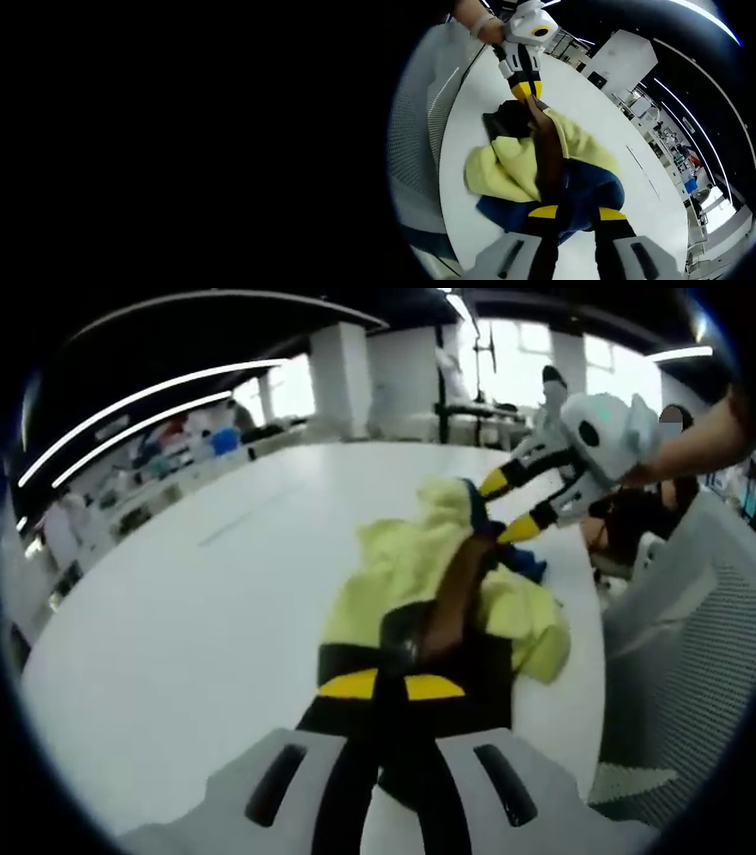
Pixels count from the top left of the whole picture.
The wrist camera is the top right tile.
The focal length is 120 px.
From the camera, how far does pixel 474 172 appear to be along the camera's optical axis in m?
0.09

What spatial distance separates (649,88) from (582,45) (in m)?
3.89

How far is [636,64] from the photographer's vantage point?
218.6 cm

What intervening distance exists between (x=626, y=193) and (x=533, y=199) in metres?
0.23

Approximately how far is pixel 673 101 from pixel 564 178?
258.49 inches

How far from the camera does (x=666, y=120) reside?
4.75 m

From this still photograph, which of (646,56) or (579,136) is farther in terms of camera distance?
(646,56)

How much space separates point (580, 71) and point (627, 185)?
3415 millimetres

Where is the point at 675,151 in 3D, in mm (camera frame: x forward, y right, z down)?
(4266, 4553, 123)

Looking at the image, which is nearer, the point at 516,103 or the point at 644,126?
the point at 516,103

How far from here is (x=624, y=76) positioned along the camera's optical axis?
93.99 inches

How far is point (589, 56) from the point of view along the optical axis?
8.554 ft

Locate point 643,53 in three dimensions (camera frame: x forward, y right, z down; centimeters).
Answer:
(192.2, 159.8, -224.7)

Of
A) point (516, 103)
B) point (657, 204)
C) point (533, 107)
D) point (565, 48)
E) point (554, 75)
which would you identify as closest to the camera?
point (533, 107)

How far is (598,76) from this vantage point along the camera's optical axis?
232.4 centimetres

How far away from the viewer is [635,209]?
0.808 ft

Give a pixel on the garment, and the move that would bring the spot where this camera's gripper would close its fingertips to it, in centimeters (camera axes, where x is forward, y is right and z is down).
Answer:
(516, 169), offset (-1.0, -7.3, -3.3)

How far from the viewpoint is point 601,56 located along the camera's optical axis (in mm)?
2388
